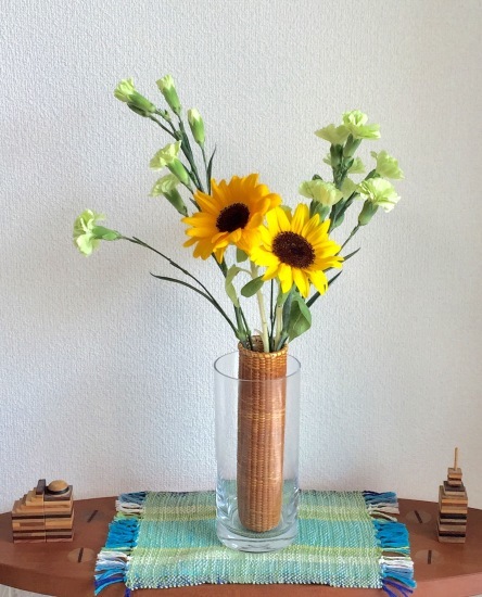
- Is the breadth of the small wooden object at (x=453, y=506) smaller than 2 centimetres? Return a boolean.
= False
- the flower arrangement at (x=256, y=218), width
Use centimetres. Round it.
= 30
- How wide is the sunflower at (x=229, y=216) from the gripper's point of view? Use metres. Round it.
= 0.11
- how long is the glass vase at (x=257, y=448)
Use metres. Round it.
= 0.24
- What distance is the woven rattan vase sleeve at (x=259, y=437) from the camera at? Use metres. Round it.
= 1.34
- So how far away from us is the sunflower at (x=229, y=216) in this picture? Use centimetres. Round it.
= 127
